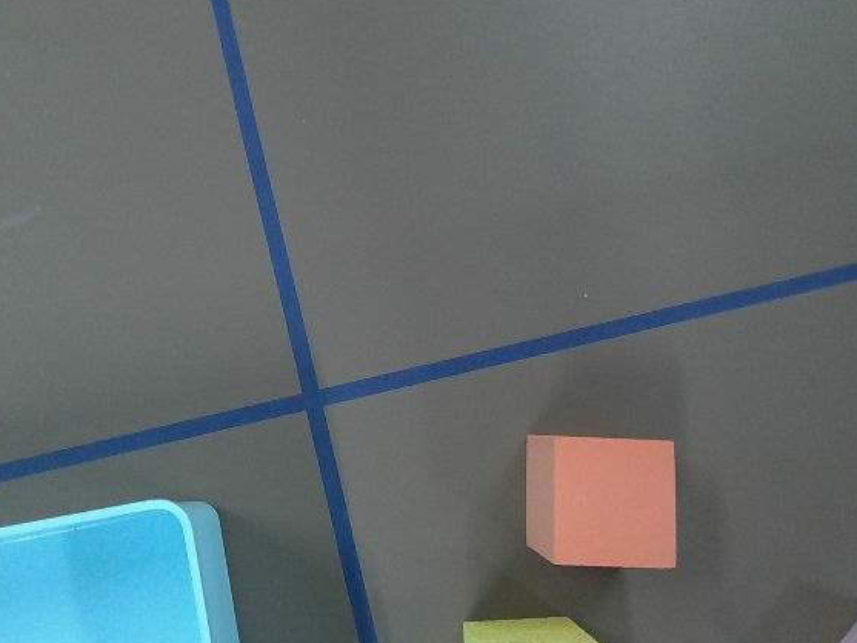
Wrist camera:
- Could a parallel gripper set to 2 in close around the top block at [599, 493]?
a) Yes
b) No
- b)
